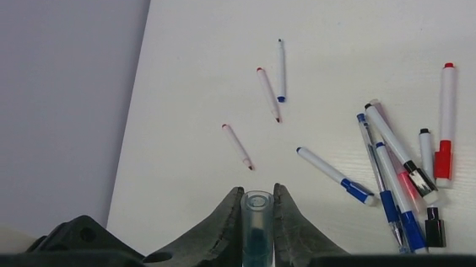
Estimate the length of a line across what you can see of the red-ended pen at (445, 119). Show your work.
Real span ≈ 11.1 cm
Edge pixels: (442, 187), (449, 63)
Apparent span = sqrt((449 - 442)^2 + (187 - 63)^2) = 124 px
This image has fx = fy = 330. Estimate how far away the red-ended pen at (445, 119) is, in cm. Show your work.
Depth = focal length * real span / apparent span = 330 * 11.1 / 124 = 29.5 cm
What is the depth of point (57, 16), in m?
0.600
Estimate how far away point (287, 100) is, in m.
0.415
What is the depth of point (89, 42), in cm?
64.3
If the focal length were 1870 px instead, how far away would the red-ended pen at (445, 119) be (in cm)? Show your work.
Depth = focal length * real span / apparent span = 1870 * 11.1 / 124 = 167.4 cm
